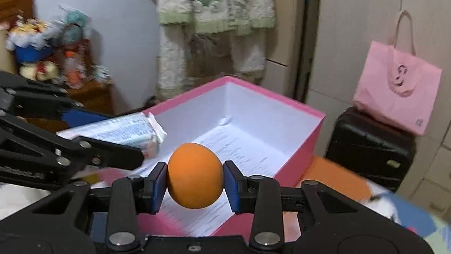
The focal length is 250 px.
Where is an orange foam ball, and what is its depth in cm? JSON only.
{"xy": [195, 175], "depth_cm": 13.1}
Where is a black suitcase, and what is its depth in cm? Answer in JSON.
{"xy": [378, 152], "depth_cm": 68.2}
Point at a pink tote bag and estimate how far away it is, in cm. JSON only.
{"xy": [396, 90], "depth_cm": 65.4}
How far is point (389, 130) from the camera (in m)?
0.69
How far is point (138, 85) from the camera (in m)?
1.65
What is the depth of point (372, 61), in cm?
72.1
